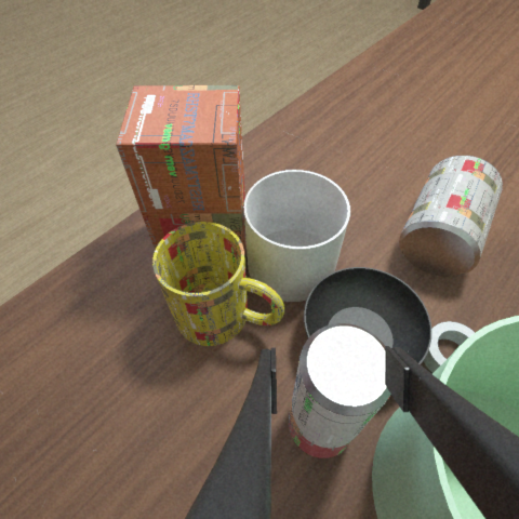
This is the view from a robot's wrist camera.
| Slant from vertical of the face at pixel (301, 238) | 90 deg |
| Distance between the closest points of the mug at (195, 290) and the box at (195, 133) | 13 mm |
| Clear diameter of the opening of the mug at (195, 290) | 66 mm |
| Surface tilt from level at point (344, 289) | 51 deg |
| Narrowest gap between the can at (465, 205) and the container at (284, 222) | 60 mm |
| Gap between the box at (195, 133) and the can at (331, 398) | 138 mm |
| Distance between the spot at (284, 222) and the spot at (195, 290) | 120 mm |
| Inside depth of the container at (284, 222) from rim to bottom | 85 mm |
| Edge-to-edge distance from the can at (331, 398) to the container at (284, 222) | 88 mm |
